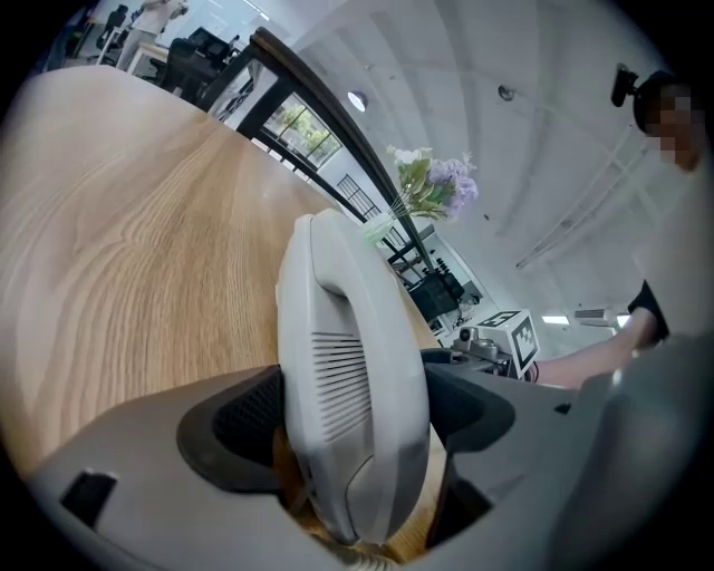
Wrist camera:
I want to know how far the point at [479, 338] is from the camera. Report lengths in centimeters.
around 19.8 cm
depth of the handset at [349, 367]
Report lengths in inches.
around 3.9 in
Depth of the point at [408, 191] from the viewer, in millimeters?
around 326 mm
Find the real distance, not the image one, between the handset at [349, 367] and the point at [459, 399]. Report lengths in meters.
around 0.065 m
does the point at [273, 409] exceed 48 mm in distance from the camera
yes
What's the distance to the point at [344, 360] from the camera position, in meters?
around 0.099 m
